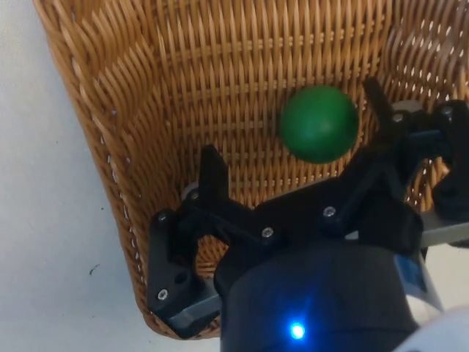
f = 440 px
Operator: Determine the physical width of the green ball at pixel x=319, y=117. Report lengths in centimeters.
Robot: Probably around 4.2 centimeters.
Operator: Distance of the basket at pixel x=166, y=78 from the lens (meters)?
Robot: 0.244 meters from the camera.
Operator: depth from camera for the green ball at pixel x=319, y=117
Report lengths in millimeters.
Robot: Close to 234 millimeters.
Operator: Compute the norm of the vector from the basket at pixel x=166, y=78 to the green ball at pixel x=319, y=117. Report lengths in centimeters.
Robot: Roughly 8.6 centimeters.
